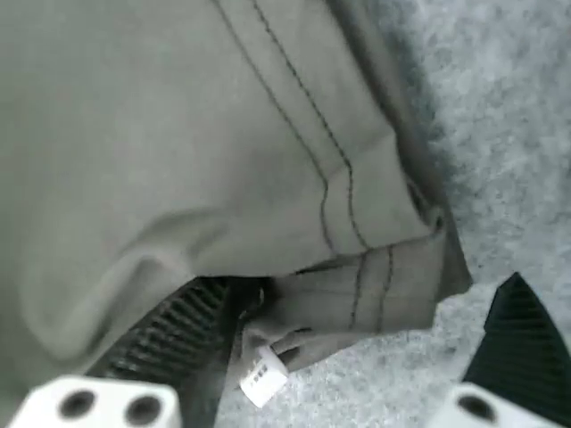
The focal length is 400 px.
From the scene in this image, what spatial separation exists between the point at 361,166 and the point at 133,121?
2.68 inches

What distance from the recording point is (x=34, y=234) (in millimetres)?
137

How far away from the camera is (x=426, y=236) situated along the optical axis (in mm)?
111

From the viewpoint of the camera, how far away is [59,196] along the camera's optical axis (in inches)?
5.20

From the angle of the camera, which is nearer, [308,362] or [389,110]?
[389,110]

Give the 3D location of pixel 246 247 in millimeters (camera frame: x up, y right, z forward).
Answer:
(-12, -10, 121)

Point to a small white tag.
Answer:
[263,379]

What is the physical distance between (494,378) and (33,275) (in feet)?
0.471

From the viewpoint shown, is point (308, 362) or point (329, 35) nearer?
point (329, 35)

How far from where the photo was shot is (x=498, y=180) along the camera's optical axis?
109mm

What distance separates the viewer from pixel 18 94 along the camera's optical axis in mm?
119

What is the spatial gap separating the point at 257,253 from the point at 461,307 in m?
0.063

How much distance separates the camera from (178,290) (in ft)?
0.352

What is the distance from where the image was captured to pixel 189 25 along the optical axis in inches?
4.25

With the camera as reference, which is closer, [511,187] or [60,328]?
[511,187]

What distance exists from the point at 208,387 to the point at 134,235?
0.198 ft

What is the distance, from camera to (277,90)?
0.109m

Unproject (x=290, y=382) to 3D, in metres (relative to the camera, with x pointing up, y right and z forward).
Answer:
(-0.062, 0.004, 0.145)
